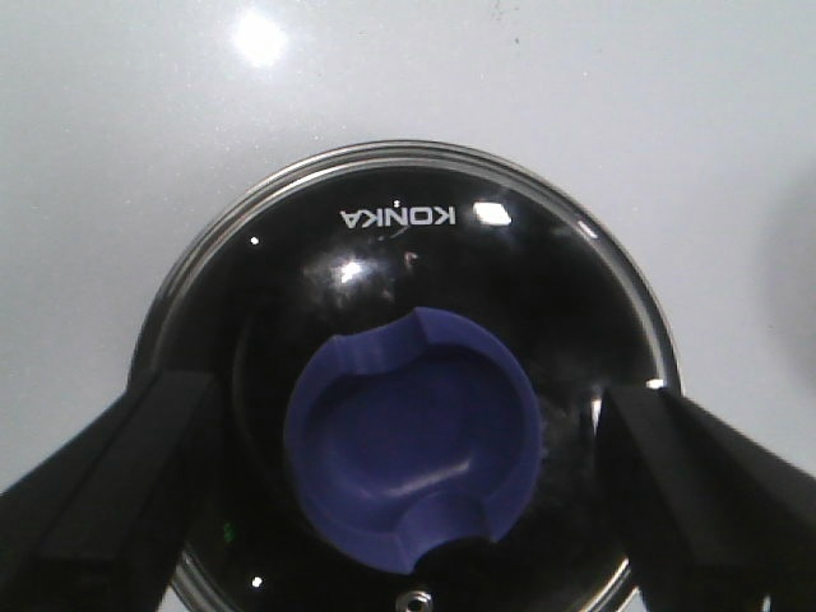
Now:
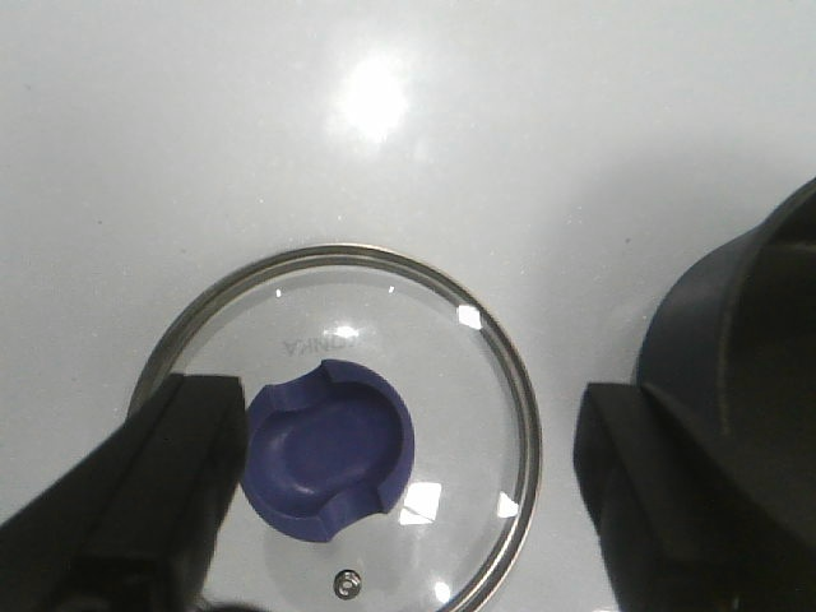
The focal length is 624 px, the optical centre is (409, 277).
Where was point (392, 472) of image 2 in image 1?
moved
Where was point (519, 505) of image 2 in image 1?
hidden
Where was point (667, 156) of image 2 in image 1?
[227, 153]
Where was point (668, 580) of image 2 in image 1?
on the gripper
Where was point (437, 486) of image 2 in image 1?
hidden
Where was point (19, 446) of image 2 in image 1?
out of view
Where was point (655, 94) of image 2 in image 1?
[205, 87]
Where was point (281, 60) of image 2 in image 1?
out of view
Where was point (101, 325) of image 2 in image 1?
out of view
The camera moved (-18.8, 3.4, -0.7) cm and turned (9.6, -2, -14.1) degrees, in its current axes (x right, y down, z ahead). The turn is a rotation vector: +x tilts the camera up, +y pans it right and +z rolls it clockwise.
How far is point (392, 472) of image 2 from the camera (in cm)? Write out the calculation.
Match in image 1: it moved, so can't triangulate
Depth ≈ 21.6 cm
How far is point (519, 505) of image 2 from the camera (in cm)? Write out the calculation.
Match in image 1: hidden, so can't triangulate
Depth ≈ 26.6 cm
